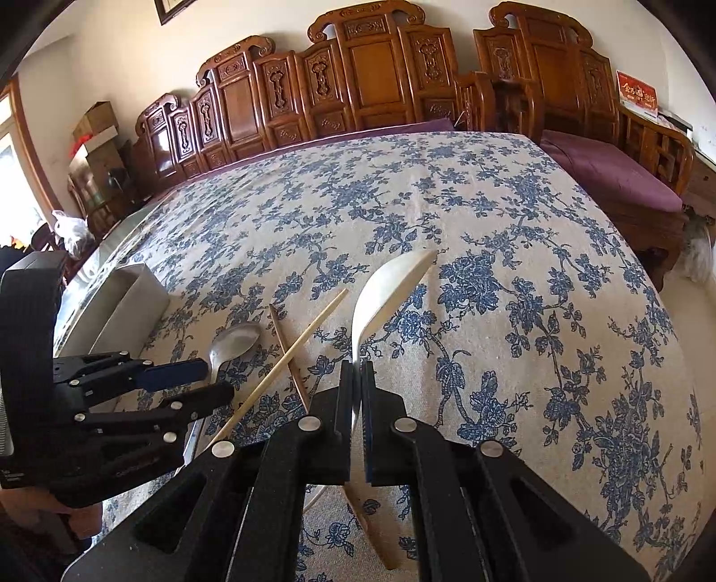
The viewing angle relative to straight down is 46 deg.
